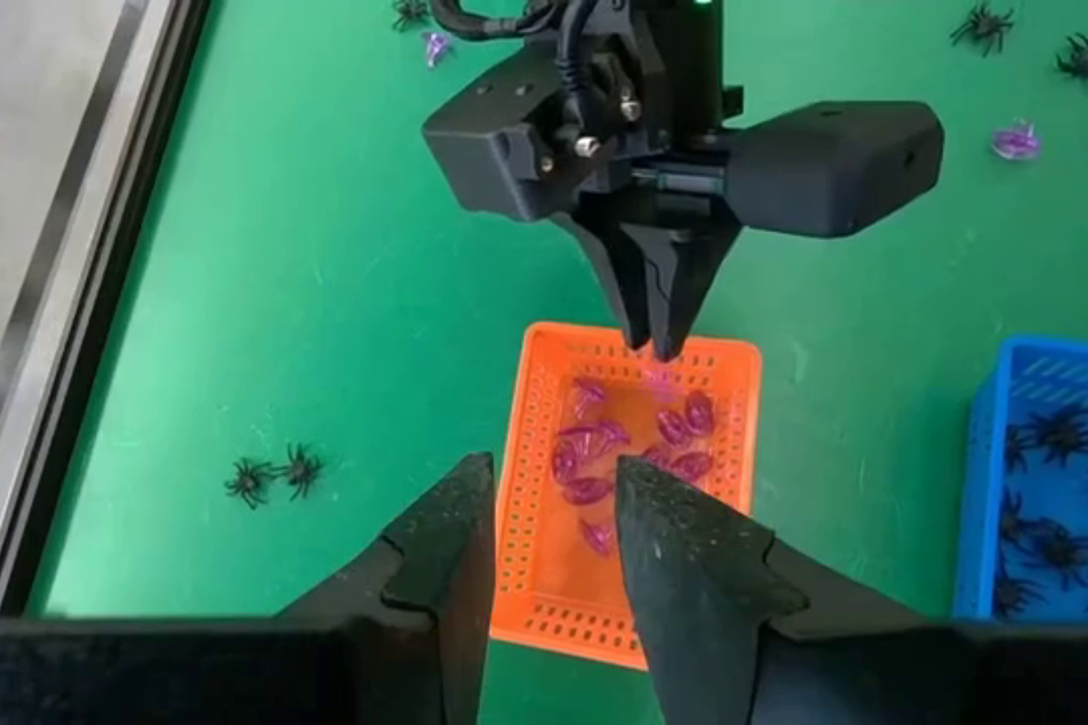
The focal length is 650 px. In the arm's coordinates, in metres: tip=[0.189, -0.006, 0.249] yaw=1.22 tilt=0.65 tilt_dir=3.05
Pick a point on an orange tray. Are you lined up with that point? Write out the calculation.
Orange tray: pixel (561, 611)
Where the gripper would land, going straight down: (608, 533)
Gap right in the image ≈ -0.025 m
Gap up in the image ≈ -0.039 m
Image right, in the arm's axes = (cos(yaw), sin(yaw)) = (cos(1.22), sin(1.22)) = (0.344, 0.939)
Image up, in the arm's axes = (-sin(yaw), cos(yaw)) = (-0.939, 0.344)
Move = gap right × image right + gap up × image up = -0.025 × (0.344, 0.939) + (-0.039) × (-0.939, 0.344) = (0.028, -0.037) m
Target = tip + move = (0.189, -0.006) + (0.028, -0.037) = (0.217, -0.043) m
Distance to move = √(0.028² + (-0.037)²) = 0.046 m
Lined up (within 0.02 m)? 0.046 ≥ 0.02, so no
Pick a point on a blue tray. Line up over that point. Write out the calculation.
Blue tray: pixel (1044, 506)
Where the gripper would land, going straight down: (608, 533)
Gap right in the image ≈ 0.207 m
Gap up in the image ≈ 0.010 m
Image right, in the arm's axes = (cos(yaw), sin(yaw)) = (cos(1.22), sin(1.22)) = (0.344, 0.939)
Image up, in the arm's axes = (-sin(yaw), cos(yaw)) = (-0.939, 0.344)
Move = gap right × image right + gap up × image up = 0.207 × (0.344, 0.939) + 0.010 × (-0.939, 0.344) = (0.062, 0.198) m
Target = tip + move = (0.189, -0.006) + (0.062, 0.198) = (0.251, 0.192) m
Distance to move = √(0.062² + 0.198²) = 0.207 m
Lined up already (within 0.02 m)? 0.207 ≥ 0.02, so no
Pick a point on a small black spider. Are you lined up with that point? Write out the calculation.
Small black spider: pixel (256, 474)
Where the gripper would land, going straight down: (608, 533)
Gap right in the image ≈ -0.214 m
Gap up in the image ≈ 0.037 m
Image right, in the arm's axes = (cos(yaw), sin(yaw)) = (cos(1.22), sin(1.22)) = (0.344, 0.939)
Image up, in the arm's axes = (-sin(yaw), cos(yaw)) = (-0.939, 0.344)
Move = gap right × image right + gap up × image up = -0.214 × (0.344, 0.939) + 0.037 × (-0.939, 0.344) = (-0.108, -0.188) m
Target = tip + move = (0.189, -0.006) + (-0.108, -0.188) = (0.081, -0.194) m
Distance to move = √((-0.108)² + (-0.188)²) = 0.217 m
Lined up (within 0.02 m)? 0.217 ≥ 0.02, so no
